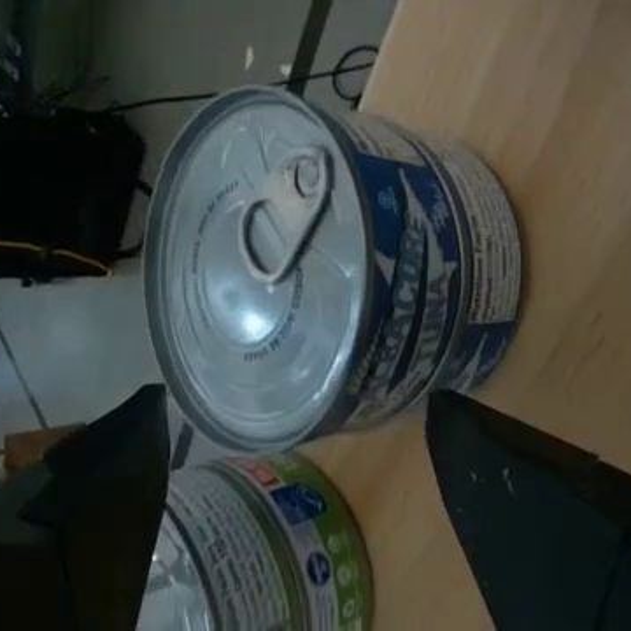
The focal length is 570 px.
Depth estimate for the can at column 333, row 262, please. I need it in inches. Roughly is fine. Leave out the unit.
4
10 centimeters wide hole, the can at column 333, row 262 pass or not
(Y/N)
Y.
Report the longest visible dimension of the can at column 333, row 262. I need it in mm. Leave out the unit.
100
